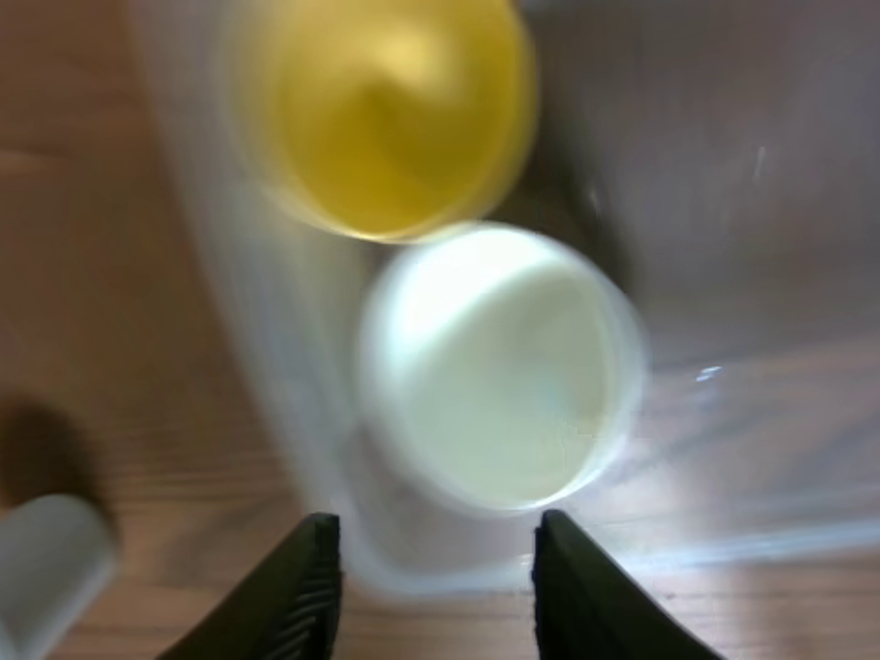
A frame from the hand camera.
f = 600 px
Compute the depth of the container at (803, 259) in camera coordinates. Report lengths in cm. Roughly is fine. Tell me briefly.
Somewhere near 23 centimeters.
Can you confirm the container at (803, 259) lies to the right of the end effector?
Yep.
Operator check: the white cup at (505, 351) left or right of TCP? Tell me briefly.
That's right.
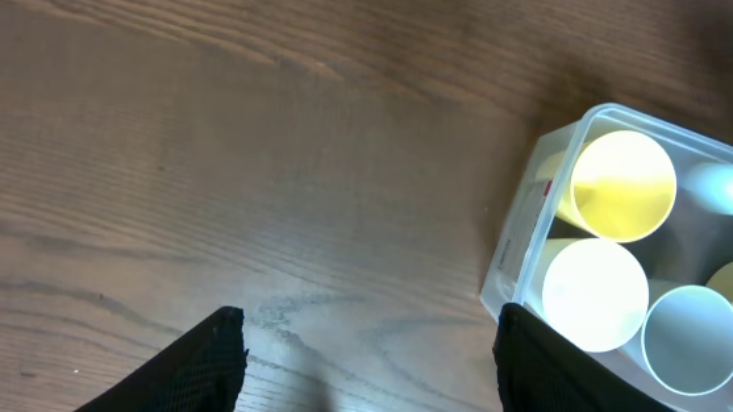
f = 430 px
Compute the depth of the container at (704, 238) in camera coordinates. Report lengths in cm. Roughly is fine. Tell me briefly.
Somewhere near 39 centimeters.
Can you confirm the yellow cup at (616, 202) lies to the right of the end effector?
Yep.
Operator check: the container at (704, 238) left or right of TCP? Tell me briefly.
That's right.
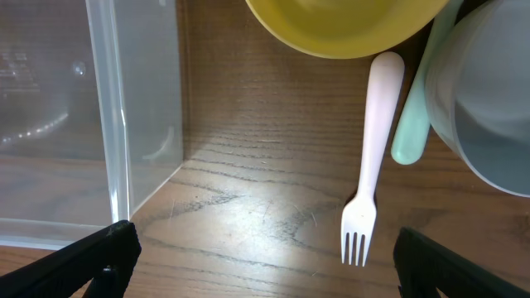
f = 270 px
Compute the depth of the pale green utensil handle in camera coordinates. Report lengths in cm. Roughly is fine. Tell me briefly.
Somewhere near 19 centimeters.
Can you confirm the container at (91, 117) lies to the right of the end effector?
Nope.
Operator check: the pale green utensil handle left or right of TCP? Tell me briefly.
That's right.
